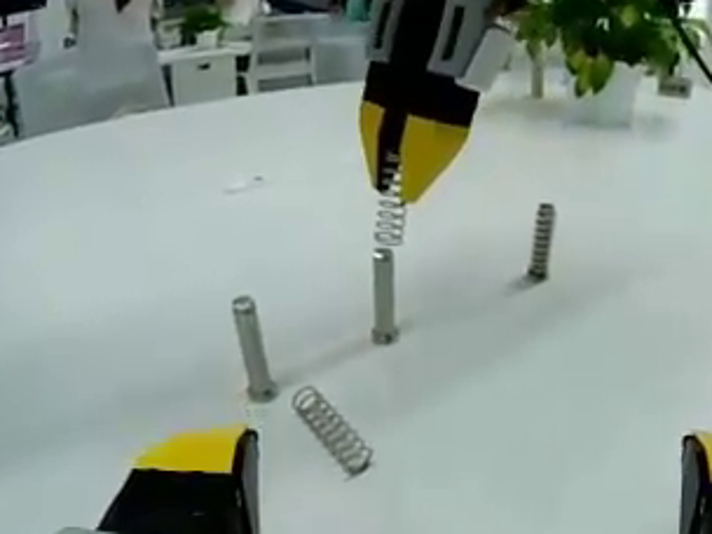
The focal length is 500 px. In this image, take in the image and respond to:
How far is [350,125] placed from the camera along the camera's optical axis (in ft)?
2.69

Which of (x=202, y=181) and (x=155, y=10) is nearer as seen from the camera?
(x=202, y=181)

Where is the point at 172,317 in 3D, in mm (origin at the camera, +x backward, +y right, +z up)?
(-330, -130, -37)

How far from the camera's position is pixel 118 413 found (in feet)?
0.81

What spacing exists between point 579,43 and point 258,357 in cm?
78.5

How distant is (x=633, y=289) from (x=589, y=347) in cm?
8.9

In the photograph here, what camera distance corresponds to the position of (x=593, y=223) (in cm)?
43.5

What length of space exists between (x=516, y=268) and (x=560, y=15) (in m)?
0.63

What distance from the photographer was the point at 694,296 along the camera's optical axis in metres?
0.31

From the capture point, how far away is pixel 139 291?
1.181ft

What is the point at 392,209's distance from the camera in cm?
26.0

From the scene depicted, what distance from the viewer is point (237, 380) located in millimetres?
275

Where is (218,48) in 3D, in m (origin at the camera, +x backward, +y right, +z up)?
(-3.008, -0.982, 1.401)

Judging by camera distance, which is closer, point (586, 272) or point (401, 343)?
point (401, 343)

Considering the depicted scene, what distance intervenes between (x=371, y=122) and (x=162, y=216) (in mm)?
314

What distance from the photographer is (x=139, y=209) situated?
1.657 ft

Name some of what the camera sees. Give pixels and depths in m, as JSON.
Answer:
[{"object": "held spring", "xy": [389, 221], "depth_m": 0.262}]
